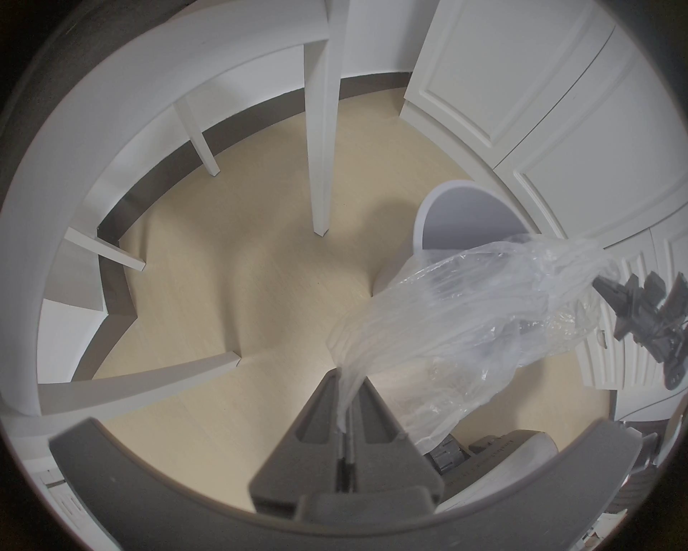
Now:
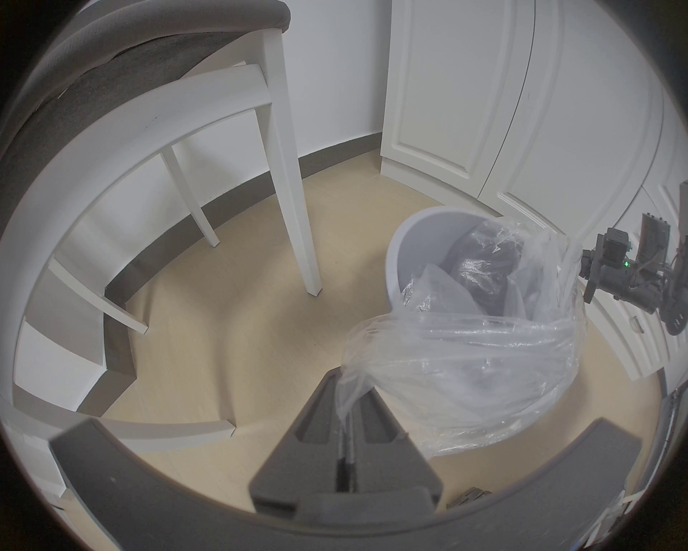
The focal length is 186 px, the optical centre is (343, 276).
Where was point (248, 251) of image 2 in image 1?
[252, 183]
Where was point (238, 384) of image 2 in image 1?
[243, 317]
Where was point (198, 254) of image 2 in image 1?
[196, 183]
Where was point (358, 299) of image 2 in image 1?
[362, 244]
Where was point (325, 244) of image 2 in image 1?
[334, 184]
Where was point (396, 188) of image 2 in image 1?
[414, 136]
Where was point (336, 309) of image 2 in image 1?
[340, 251]
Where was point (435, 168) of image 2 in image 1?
[460, 127]
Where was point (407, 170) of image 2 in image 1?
[429, 120]
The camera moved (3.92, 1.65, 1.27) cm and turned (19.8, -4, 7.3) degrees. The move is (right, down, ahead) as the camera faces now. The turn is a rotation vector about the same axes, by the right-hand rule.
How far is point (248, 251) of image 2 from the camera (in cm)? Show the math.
In image 1: (252, 183)
Lens distortion: too large to triangulate
Depth by eye ≈ 47.9 cm
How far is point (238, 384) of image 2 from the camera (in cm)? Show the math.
In image 1: (243, 317)
Lens distortion: too large to triangulate
Depth by eye ≈ 29.7 cm
